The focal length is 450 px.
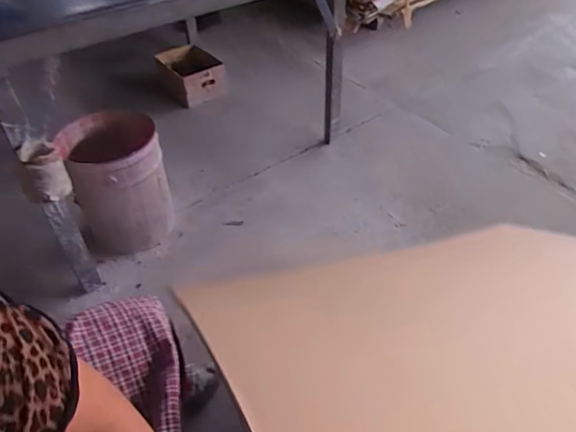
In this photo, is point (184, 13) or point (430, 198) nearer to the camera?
point (184, 13)

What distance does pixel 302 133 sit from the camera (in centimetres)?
192.0

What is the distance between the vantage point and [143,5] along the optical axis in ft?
3.54

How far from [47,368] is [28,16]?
1.00 meters

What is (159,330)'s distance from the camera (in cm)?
67.9

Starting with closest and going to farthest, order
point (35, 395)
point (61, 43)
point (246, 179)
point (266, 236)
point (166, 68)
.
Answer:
point (35, 395)
point (61, 43)
point (266, 236)
point (246, 179)
point (166, 68)

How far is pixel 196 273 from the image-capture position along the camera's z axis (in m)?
1.45

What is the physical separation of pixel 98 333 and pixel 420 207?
1234 mm

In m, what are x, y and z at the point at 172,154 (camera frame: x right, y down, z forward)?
(-0.440, -0.236, 1.711)

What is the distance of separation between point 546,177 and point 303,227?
963mm

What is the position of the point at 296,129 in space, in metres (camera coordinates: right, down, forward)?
(0.038, -0.374, 1.930)

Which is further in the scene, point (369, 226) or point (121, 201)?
point (369, 226)

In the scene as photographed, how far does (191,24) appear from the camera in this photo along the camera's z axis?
2317 millimetres

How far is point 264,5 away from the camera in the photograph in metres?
2.54

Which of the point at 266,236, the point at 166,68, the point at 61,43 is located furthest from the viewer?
the point at 166,68

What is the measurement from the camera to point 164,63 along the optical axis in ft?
6.77

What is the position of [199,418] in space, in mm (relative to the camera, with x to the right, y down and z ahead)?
(-191, 438, 970)

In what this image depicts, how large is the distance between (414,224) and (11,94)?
4.059ft

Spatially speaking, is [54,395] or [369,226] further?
[369,226]

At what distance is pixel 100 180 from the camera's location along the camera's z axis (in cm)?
124.6

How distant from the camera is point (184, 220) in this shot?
149.7 centimetres

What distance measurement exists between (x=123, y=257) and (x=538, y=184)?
1.50 meters

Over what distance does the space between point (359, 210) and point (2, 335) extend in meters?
1.41
